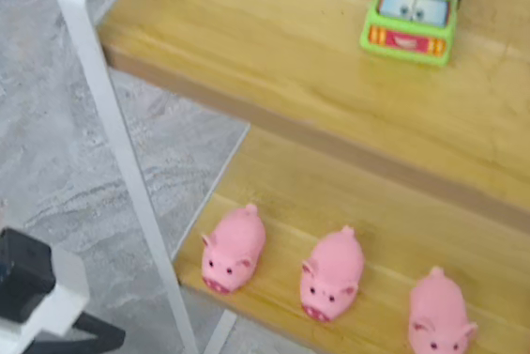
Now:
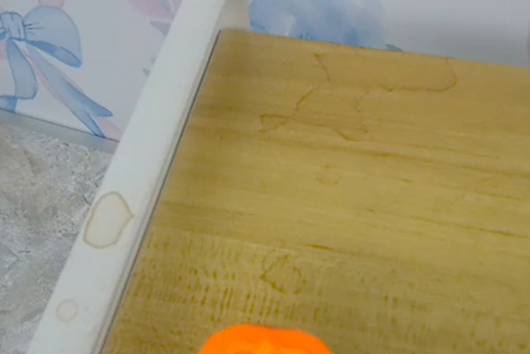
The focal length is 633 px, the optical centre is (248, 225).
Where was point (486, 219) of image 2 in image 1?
out of view
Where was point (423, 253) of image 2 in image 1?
out of view
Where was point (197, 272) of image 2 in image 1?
out of view
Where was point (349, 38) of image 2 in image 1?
out of view
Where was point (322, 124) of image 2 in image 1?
out of view
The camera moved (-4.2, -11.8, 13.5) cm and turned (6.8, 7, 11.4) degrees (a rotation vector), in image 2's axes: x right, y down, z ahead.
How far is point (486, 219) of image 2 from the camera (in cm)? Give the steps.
Match in image 1: out of view, so can't triangulate
Depth by eye ≈ 15.7 cm
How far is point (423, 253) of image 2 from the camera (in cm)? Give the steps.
Match in image 1: out of view, so can't triangulate
Depth by eye ≈ 15.2 cm
